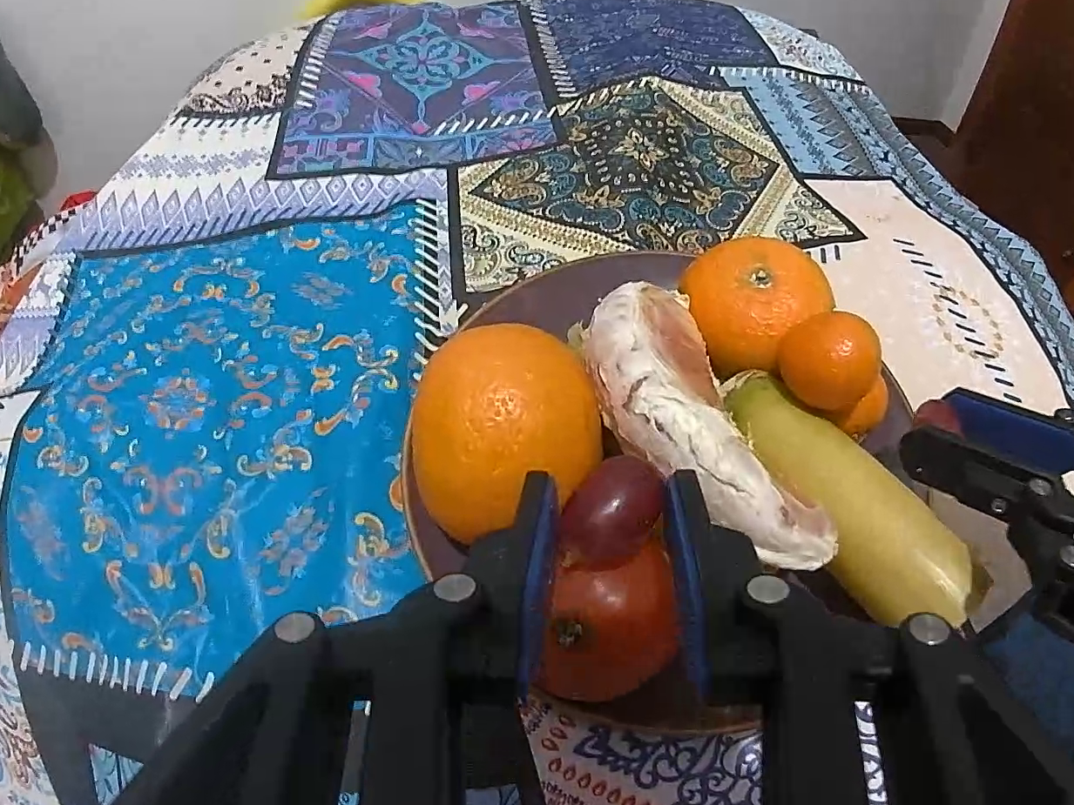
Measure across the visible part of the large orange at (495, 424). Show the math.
Physical span ≈ 5.3 cm
Opposite edges: (411, 460), (591, 384)
Apparent span = √((591 − 411)² + (460 − 384)²) = 195 px
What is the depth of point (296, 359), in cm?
20.0
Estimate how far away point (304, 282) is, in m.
0.24
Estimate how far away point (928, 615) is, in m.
0.06
